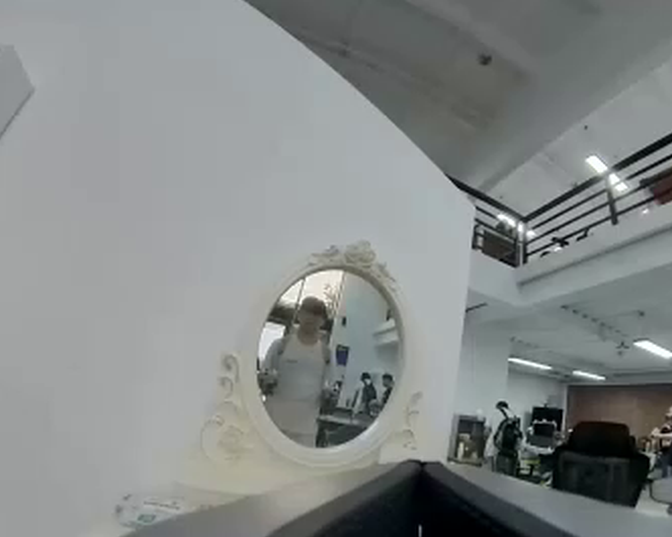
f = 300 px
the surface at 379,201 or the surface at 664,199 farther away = the surface at 664,199
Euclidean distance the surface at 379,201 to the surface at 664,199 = 2.93 metres
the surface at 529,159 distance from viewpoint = 3.95 metres
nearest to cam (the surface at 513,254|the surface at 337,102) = the surface at 337,102
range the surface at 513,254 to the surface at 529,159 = 1.78 metres
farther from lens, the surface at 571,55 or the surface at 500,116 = the surface at 500,116
